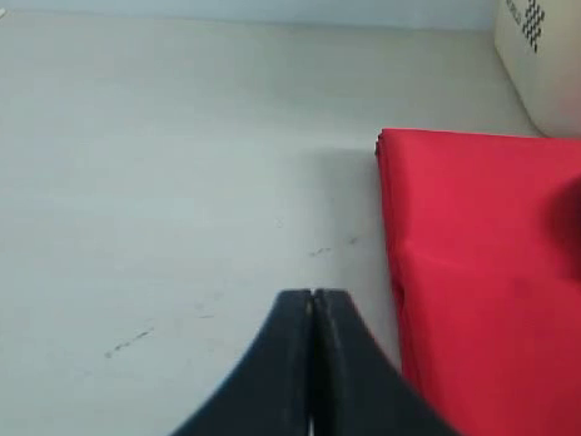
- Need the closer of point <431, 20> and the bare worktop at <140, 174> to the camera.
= bare worktop at <140, 174>
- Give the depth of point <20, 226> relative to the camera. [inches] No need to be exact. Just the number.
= 16
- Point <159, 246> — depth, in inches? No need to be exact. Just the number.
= 15
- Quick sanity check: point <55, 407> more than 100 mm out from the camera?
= yes
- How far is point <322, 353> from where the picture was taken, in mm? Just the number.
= 96
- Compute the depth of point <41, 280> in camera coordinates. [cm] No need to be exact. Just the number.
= 37
